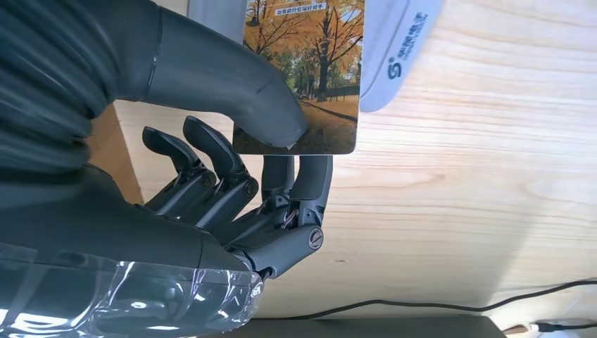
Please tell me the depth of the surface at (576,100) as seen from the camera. Approx. 23.3 centimetres.
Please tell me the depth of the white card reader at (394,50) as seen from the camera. Approx. 17.4 centimetres.
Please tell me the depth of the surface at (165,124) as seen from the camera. Approx. 23.3 centimetres.
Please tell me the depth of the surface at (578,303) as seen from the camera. Approx. 39.5 centimetres.
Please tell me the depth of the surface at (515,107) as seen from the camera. Approx. 23.3 centimetres.
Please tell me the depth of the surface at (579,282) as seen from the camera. Approx. 36.8 centimetres.
